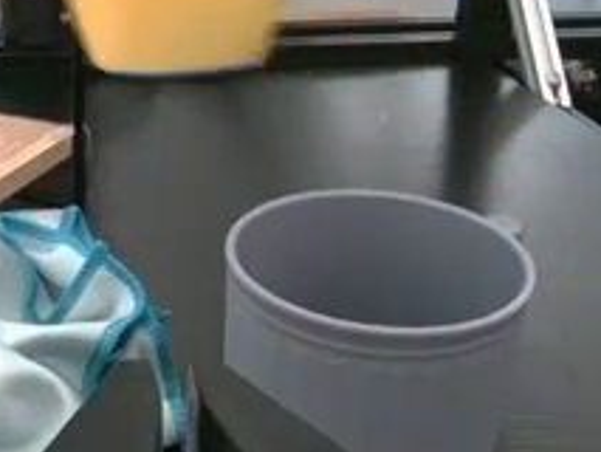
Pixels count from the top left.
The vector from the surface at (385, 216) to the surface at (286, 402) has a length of 3 inches.
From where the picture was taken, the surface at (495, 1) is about 31 inches away.
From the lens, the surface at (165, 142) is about 23 inches away.
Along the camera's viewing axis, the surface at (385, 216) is 12 inches out.
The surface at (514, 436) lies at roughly 14 inches from the camera.
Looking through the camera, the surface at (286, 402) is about 10 inches away.
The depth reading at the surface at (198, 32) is 11 inches.
